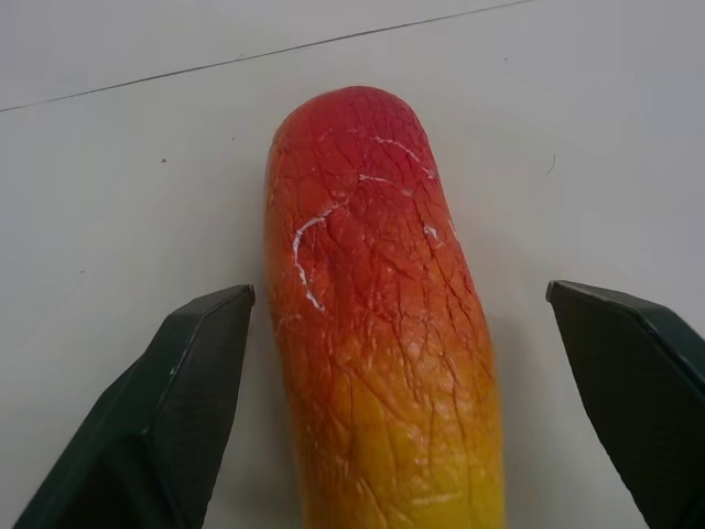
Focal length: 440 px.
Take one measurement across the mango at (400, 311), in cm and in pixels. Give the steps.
True size ~ 3.9 cm
Opposite edges: (274, 332), (478, 299)
Size in pixels = sqrt((478 - 274)**2 + (332 - 299)**2) = 207 px
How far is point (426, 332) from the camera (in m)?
0.07
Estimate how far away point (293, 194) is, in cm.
8.9
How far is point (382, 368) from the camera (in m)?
0.07
